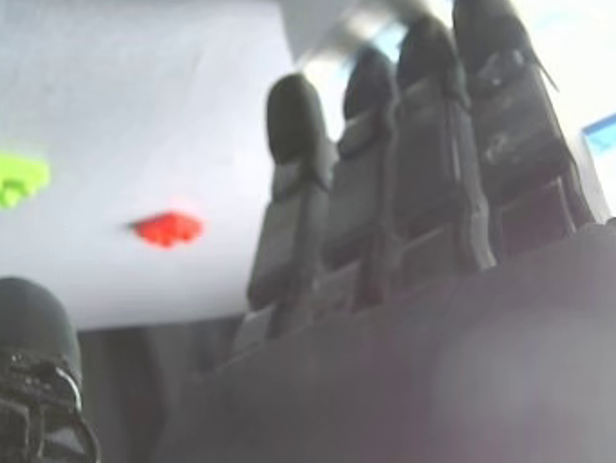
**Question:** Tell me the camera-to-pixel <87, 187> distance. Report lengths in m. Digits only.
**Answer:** 0.29

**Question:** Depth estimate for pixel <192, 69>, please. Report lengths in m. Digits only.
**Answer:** 0.21

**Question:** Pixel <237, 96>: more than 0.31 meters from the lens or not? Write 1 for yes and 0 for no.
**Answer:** 0

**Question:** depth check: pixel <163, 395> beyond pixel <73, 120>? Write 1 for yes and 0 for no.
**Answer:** 1

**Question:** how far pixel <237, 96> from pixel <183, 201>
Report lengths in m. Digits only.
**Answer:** 0.12

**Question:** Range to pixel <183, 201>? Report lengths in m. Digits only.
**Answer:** 0.34

